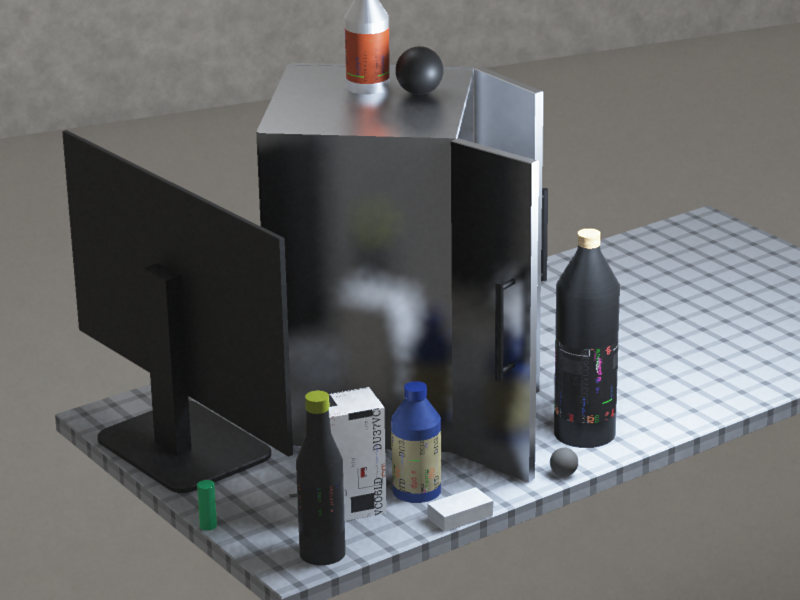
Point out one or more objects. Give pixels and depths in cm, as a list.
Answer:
- block (460, 509): 303.4 cm
- cylinder (207, 505): 302.4 cm

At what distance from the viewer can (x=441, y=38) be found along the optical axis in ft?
22.091

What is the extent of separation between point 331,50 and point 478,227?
11.989ft

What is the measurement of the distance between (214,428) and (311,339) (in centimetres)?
21.9

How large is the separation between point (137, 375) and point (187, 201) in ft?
6.767

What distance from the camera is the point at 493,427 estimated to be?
3144 millimetres

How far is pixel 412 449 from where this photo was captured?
10.046ft

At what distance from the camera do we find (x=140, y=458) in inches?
125.96

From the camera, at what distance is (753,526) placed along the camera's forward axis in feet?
14.563

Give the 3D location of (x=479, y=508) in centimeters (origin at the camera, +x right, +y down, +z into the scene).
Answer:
(10.6, 27.7, 304.6)

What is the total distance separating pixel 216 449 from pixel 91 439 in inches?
7.49

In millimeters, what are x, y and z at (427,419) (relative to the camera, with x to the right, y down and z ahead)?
(37, 159, 3055)

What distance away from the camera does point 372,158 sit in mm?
3044

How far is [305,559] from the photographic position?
2.965 m

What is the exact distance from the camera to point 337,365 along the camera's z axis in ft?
10.444

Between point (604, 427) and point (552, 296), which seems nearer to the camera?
point (604, 427)

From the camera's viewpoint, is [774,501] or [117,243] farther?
[774,501]

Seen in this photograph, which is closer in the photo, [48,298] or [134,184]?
[134,184]
